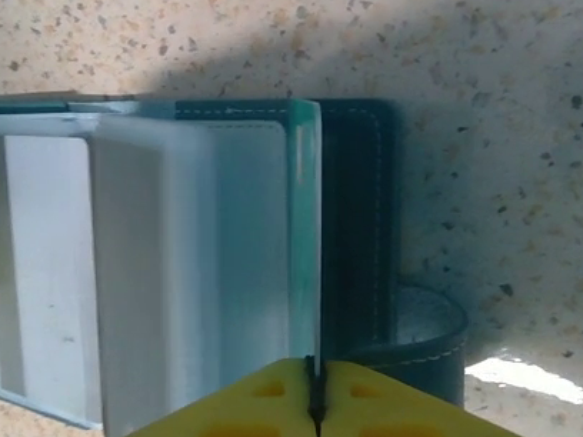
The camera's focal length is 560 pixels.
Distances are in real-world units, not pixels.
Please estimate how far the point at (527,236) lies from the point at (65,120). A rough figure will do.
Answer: As the crow flies, the point at (527,236) to the point at (65,120) is 123 millimeters.
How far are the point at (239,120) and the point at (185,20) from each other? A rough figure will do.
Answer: The estimated distance from the point at (185,20) to the point at (239,120) is 32 millimeters.
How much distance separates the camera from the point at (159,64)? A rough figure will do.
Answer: The point at (159,64) lies at roughly 150 millimeters from the camera.
